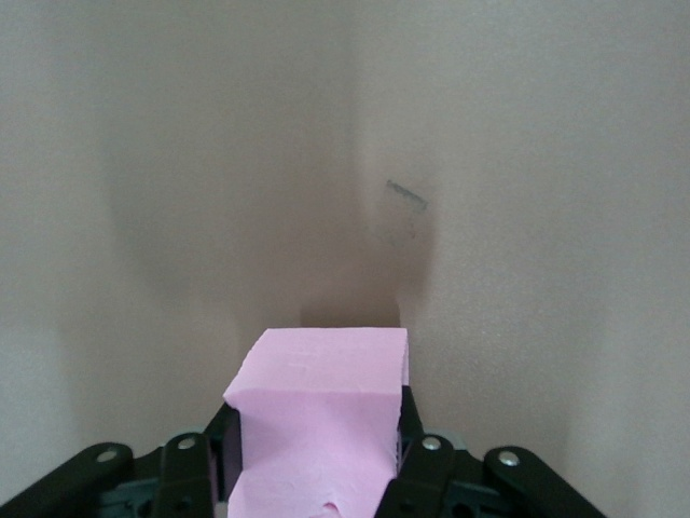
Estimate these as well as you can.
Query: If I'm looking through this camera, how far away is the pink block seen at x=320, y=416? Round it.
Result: 12 centimeters
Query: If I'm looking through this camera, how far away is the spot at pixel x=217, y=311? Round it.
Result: 20 centimeters
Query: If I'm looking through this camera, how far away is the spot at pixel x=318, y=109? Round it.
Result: 18 centimeters
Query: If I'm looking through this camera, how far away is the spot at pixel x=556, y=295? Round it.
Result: 18 centimeters
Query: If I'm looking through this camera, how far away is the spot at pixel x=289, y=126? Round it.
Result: 18 centimeters
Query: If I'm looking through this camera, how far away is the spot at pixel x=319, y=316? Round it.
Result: 19 centimeters
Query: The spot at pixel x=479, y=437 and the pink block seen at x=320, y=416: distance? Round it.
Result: 11 centimeters
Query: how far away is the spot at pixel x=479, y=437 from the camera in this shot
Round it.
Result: 20 centimeters
